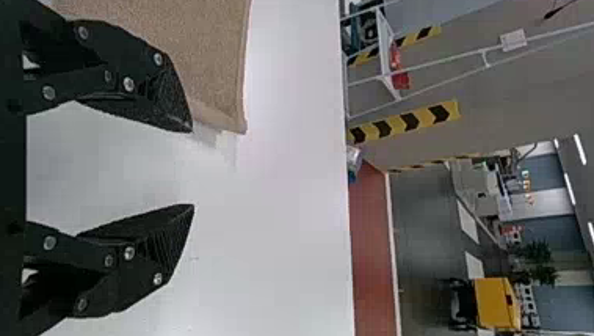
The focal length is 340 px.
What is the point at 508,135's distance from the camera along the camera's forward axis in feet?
7.582

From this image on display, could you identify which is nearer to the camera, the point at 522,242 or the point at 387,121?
the point at 387,121

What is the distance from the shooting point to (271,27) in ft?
1.429

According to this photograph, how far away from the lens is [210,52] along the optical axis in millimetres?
312

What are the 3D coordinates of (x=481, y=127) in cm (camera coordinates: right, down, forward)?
(124.3, -26.9, 222.8)

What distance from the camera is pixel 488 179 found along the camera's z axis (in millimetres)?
7151

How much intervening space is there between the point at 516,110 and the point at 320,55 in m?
1.970

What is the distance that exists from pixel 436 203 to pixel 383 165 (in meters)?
2.323

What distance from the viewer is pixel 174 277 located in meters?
0.252

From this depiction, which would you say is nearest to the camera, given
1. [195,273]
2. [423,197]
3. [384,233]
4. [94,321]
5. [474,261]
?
[94,321]

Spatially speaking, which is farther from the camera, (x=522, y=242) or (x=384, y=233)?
(x=522, y=242)

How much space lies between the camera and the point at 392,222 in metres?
3.079

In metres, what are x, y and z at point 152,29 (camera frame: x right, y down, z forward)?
(-0.111, -0.107, 0.265)

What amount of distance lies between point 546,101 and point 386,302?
69.46 inches

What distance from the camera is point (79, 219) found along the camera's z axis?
208 mm

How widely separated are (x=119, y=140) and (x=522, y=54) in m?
2.172

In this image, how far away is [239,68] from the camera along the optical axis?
0.339m

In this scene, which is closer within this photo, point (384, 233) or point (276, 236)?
point (276, 236)

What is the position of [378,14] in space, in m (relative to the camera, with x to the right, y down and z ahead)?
(0.534, -1.001, 2.195)

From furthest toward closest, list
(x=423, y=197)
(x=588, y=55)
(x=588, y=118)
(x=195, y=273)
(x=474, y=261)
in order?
(x=474, y=261) > (x=423, y=197) > (x=588, y=118) > (x=588, y=55) > (x=195, y=273)

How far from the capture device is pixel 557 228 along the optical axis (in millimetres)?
11368

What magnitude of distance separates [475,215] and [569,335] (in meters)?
7.271

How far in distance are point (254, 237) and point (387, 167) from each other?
2.700 m
